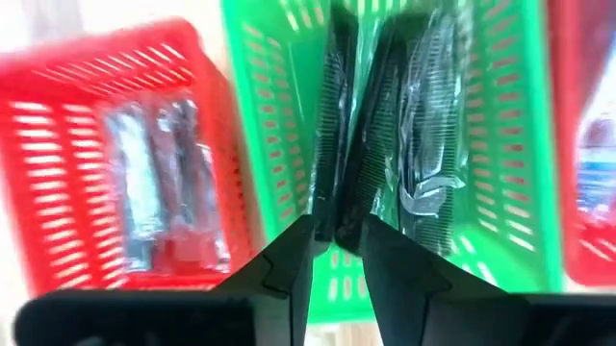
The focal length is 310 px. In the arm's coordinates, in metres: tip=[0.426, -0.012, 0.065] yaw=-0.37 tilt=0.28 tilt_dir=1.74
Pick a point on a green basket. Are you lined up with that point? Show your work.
Green basket: pixel (505, 235)
Going straight down, the gripper lands at: (344, 198)
Error right in the picture ~ 0.074 m
Error up in the picture ~ -0.013 m
Picture right, in the arm's axes = (cos(yaw), sin(yaw)) = (cos(-0.37), sin(-0.37)) = (0.932, -0.362)
Picture up, in the arm's axes = (-sin(yaw), cos(yaw)) = (0.362, 0.932)
Move = error right * picture right + error up * picture up = 0.074 * (0.932, -0.362) + (-0.013) * (0.362, 0.932) = (0.064, -0.039) m
Goal = tip + move = (0.426, -0.012) + (0.064, -0.039) = (0.490, -0.051) m
Length of the move = sqrt(0.064**2 + (-0.039)**2) = 0.075 m
Lined up (within 0.02 m)? 0.075 >= 0.02, so no
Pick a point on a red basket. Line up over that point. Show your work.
Red basket: pixel (64, 77)
Going straight down, the gripper lands at: (344, 198)
Error right in the picture ~ -0.144 m
Error up in the picture ~ 0.062 m
Picture right, in the arm's axes = (cos(yaw), sin(yaw)) = (cos(-0.37), sin(-0.37)) = (0.932, -0.362)
Picture up, in the arm's axes = (-sin(yaw), cos(yaw)) = (0.362, 0.932)
Move = error right * picture right + error up * picture up = -0.144 * (0.932, -0.362) + 0.062 * (0.362, 0.932) = (-0.112, 0.110) m
Goal = tip + move = (0.426, -0.012) + (-0.112, 0.110) = (0.314, 0.098) m
Length of the move = sqrt((-0.112)**2 + 0.110**2) = 0.157 m
Lined up to begin with (within 0.02 m)? 0.157 >= 0.02, so no
